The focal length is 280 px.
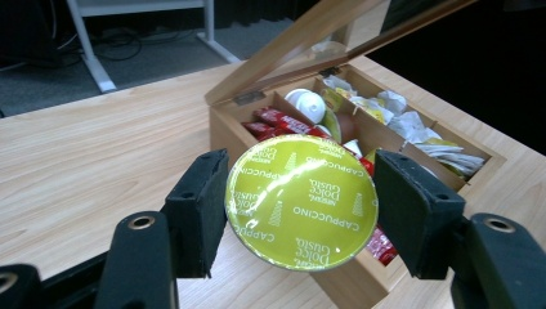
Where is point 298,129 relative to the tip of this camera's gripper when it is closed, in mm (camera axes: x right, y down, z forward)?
(16, -33, 171)

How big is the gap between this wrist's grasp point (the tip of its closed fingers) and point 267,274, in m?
0.172

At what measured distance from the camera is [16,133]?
32.2 cm

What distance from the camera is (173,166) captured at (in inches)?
12.62

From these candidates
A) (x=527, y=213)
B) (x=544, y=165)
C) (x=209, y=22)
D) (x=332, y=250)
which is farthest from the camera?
(x=209, y=22)

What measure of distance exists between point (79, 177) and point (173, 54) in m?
1.679

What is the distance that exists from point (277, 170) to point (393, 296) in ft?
0.756

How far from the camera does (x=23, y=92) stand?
132.8 centimetres

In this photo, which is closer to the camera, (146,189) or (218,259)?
(218,259)

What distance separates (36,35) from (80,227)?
4.704 feet

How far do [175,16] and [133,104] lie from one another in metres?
2.120

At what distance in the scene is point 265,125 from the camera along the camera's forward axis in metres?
0.308

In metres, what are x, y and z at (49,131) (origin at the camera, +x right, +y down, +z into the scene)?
(-0.266, -0.027, 0.330)

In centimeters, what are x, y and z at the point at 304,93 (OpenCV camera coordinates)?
(3.6, -7.1, 32.2)

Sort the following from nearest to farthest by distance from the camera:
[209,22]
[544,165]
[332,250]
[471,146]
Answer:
1. [332,250]
2. [471,146]
3. [544,165]
4. [209,22]

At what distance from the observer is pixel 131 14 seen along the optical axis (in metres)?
2.024

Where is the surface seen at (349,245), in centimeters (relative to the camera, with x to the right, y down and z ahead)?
(2.2, 2.6, 8.0)

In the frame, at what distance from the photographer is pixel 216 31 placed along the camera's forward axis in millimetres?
2236

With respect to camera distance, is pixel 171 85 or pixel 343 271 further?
pixel 171 85

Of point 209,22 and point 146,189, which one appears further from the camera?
point 209,22

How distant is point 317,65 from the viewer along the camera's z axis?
1.167 feet

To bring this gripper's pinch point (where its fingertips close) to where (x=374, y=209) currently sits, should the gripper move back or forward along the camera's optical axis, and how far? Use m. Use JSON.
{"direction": "back", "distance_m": 0.027}

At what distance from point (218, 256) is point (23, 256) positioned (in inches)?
6.28

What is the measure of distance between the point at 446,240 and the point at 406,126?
0.295m

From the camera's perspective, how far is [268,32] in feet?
7.779

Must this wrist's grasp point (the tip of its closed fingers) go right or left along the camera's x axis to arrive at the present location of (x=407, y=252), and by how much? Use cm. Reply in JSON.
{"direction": "right", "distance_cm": 2.6}

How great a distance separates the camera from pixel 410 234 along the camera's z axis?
73 millimetres
